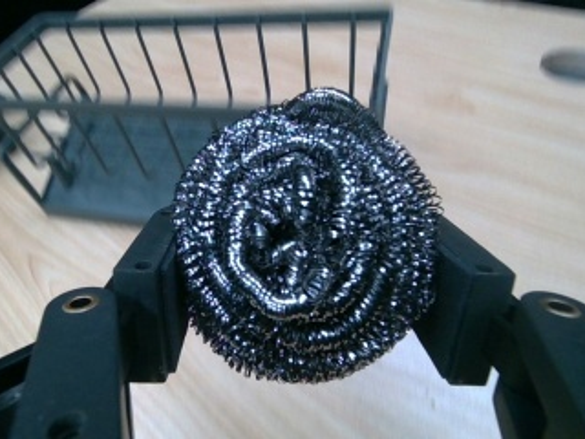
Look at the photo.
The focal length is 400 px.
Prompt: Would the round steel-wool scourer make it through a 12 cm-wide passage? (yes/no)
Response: yes

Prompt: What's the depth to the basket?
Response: Around 19.5 cm.

